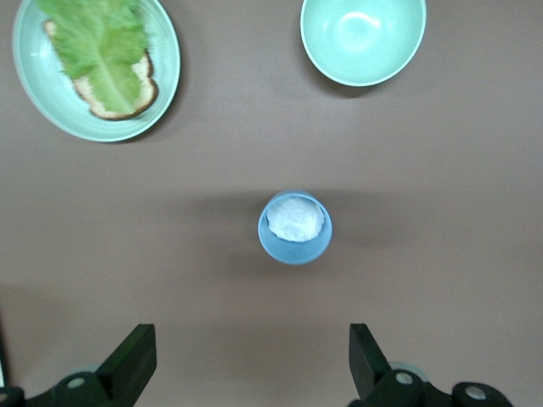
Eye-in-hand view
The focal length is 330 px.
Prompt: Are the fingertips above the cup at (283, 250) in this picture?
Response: No

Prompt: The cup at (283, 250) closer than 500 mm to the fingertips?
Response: Yes

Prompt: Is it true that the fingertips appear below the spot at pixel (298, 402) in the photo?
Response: No

